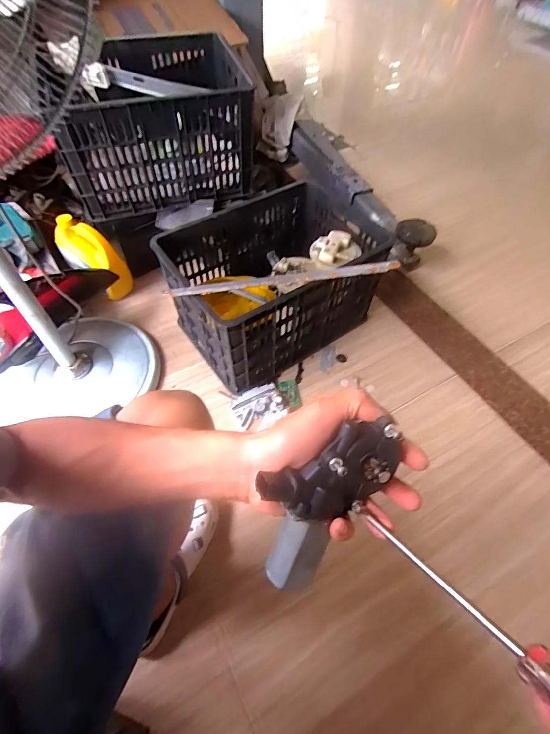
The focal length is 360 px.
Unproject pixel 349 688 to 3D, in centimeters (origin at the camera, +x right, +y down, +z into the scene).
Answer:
(12.4, 53.5, 59.6)

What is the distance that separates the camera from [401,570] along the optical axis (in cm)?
67.3

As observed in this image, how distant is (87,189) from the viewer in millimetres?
869

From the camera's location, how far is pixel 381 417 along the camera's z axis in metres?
0.27

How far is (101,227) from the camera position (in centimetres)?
95.5

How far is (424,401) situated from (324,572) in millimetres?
464

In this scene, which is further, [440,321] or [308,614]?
[440,321]

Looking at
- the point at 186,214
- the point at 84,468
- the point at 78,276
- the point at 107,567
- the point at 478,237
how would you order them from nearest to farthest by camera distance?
the point at 84,468, the point at 107,567, the point at 78,276, the point at 186,214, the point at 478,237

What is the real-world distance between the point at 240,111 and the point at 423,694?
1.23 meters

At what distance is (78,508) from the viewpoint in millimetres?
318

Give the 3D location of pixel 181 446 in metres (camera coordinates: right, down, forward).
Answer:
(-0.076, 0.064, 0.291)

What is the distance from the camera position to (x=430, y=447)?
2.685 feet

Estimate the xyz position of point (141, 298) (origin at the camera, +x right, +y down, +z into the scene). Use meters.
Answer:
(-0.401, -0.205, 1.075)

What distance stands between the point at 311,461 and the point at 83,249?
97.4cm

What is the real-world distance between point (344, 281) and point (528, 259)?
823 mm

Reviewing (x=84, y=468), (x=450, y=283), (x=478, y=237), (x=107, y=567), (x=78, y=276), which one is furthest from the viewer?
(x=478, y=237)

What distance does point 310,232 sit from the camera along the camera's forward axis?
3.609ft

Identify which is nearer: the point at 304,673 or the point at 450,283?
the point at 304,673

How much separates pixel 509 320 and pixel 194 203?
37.68 inches

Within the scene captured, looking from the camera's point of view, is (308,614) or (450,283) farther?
(450,283)

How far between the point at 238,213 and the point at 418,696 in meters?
1.02

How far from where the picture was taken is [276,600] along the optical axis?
65.8cm

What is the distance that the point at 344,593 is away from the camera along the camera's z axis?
66.2 cm
